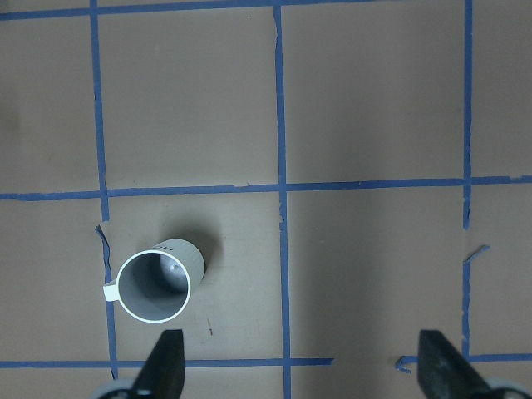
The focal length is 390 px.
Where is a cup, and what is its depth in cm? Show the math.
Position in the image: (155, 282)
Edges: (129, 313), (191, 244)
Apparent size = √((191 − 129)² + (313 − 244)²) = 93 px
Physical size ≈ 11.2 cm
Distance = focal length × physical size ÷ apparent size = 390 × 11.2 ÷ 93 = 47.0 cm
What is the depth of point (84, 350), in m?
0.536
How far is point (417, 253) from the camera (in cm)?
50.9
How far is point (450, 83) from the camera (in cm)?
49.1
